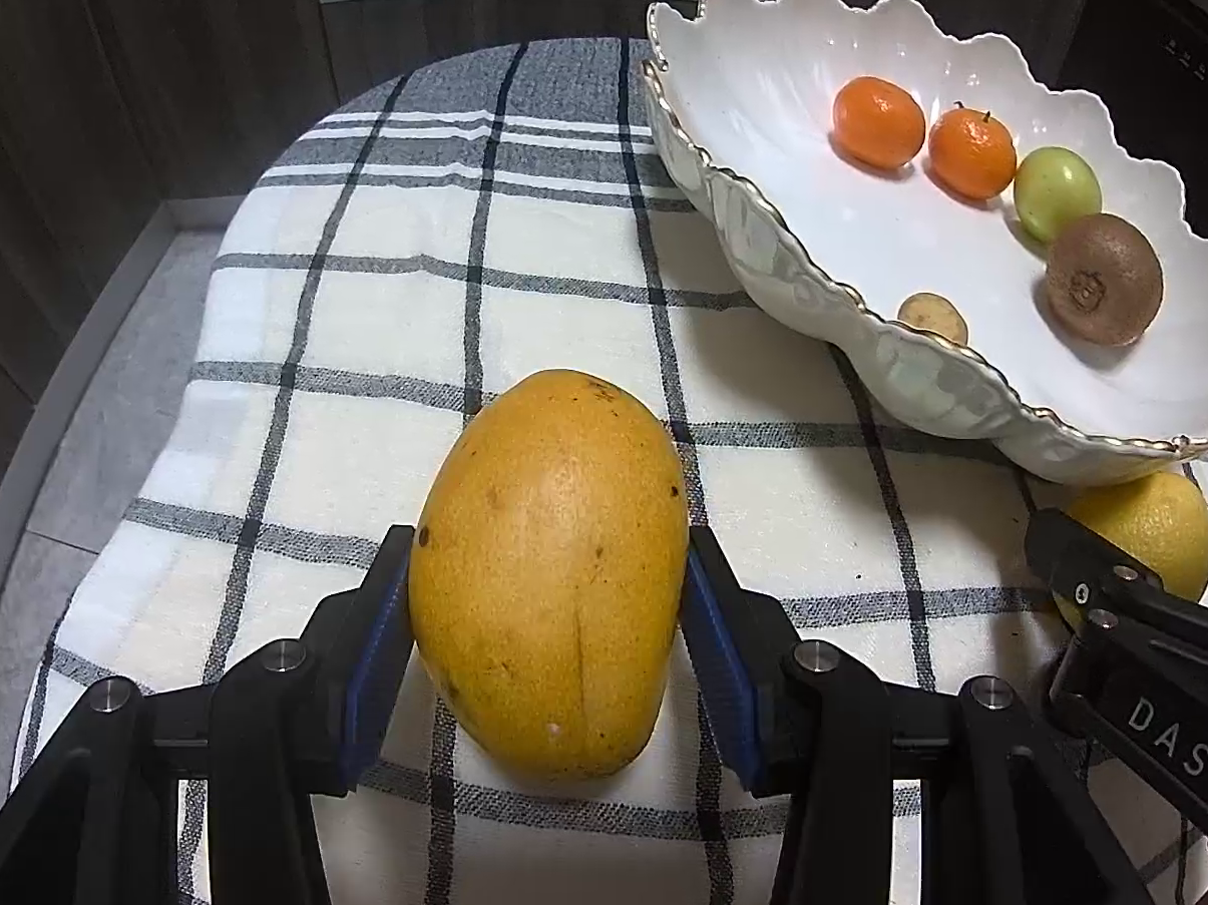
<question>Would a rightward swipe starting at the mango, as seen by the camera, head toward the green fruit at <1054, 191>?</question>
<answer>Yes.</answer>
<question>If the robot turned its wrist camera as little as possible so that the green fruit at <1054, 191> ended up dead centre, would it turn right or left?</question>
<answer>Right.</answer>
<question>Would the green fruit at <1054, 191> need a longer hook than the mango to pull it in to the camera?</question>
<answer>Yes.</answer>
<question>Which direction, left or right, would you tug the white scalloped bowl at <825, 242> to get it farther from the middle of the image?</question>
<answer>Right.</answer>
